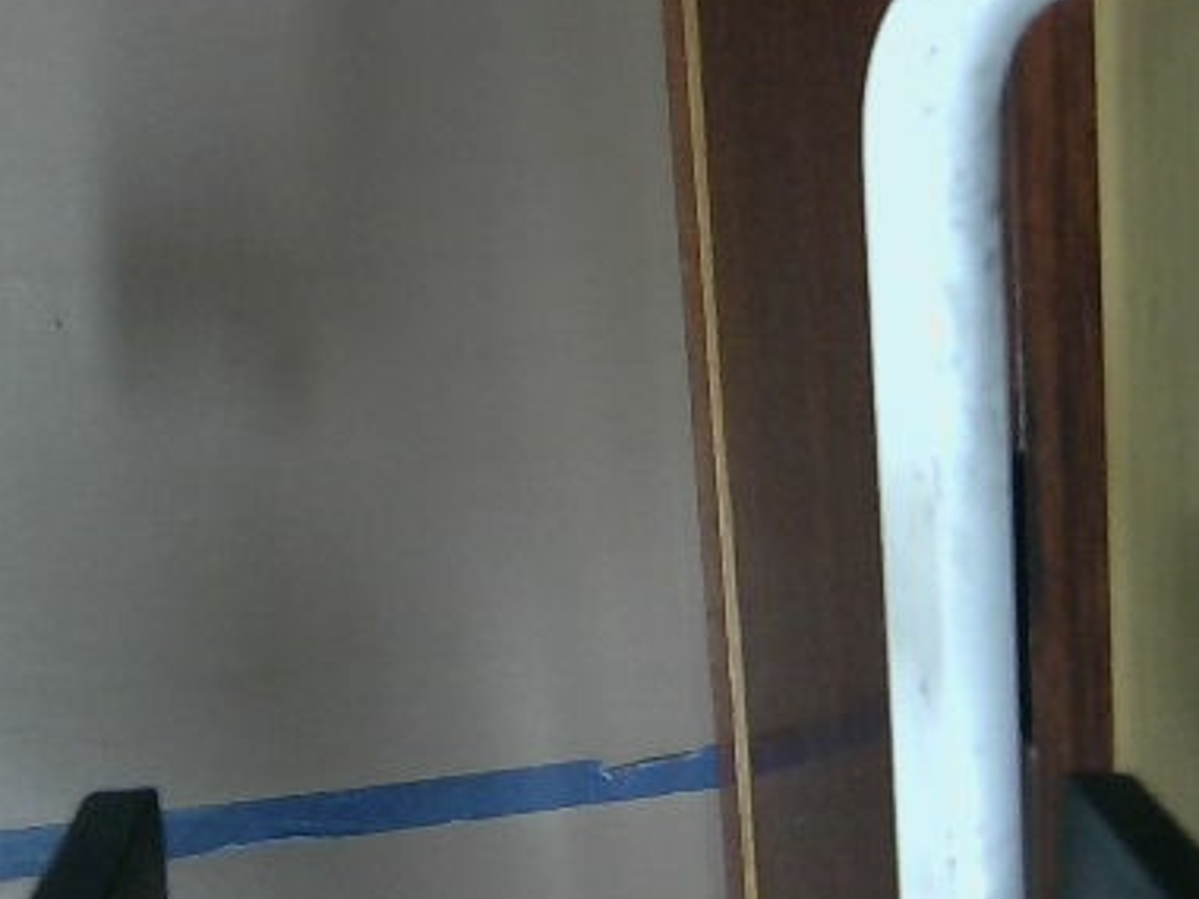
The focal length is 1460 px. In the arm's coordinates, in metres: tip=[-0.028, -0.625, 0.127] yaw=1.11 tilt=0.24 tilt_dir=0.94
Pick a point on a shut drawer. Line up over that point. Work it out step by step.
Shut drawer: at (828, 159)
Spot straight below the gripper: (391, 484)
Error right in the picture ≈ 0.061 m
Error up in the picture ≈ 0.067 m
Picture right, in the arm's axes = (cos(yaw), sin(yaw)) = (cos(1.11), sin(1.11)) = (0.445, 0.896)
Picture up, in the arm's axes = (-sin(yaw), cos(yaw)) = (-0.896, 0.445)
Move = error right * picture right + error up * picture up = 0.061 * (0.445, 0.896) + 0.067 * (-0.896, 0.445) = (-0.033, 0.084) m
Target = tip + move = (-0.028, -0.625) + (-0.033, 0.084) = (-0.061, -0.541) m
Length of the move = sqrt((-0.033)^2 + 0.084^2) = 0.090 m
Lined up to begin with (within 0.02 m)? 0.090 >= 0.02, so no
